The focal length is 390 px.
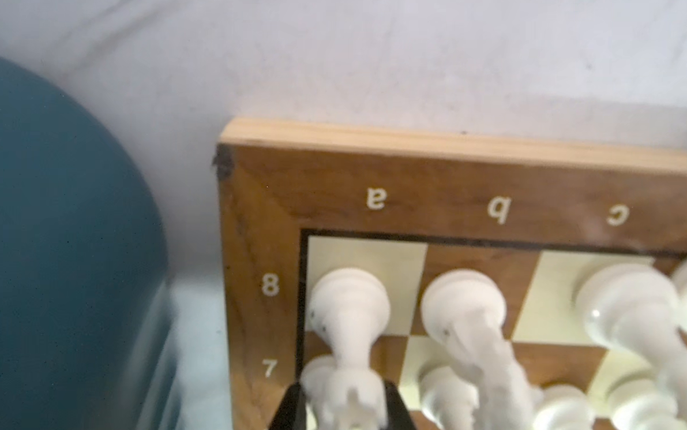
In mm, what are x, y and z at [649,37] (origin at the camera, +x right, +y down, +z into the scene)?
(64, -35, 78)

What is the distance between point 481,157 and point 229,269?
58 mm

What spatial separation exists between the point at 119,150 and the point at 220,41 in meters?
0.030

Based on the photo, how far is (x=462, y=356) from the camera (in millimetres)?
77

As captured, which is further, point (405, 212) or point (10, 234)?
point (405, 212)

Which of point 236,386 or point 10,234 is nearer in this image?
point 10,234

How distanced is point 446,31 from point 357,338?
0.060m

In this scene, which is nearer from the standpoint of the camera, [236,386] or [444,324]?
[444,324]

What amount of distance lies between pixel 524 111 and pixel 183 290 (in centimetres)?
9.6

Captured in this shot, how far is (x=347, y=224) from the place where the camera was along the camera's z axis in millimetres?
81

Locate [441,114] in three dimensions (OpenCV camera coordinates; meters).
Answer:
(0.022, -0.021, 0.085)

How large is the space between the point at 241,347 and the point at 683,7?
0.119 meters

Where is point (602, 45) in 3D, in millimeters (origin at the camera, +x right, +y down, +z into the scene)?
(54, -33, 79)

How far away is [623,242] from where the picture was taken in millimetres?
85

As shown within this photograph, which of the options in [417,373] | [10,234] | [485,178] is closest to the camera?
[10,234]

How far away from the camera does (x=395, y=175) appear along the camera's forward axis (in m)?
0.076

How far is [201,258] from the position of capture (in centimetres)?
10.2

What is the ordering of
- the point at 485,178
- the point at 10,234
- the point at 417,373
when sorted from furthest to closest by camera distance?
the point at 417,373
the point at 485,178
the point at 10,234

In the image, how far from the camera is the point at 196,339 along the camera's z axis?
0.381 ft

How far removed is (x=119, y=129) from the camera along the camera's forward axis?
0.279 feet

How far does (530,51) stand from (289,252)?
6.5 centimetres

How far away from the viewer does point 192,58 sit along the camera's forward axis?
0.078 m

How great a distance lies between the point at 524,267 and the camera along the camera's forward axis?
0.287ft
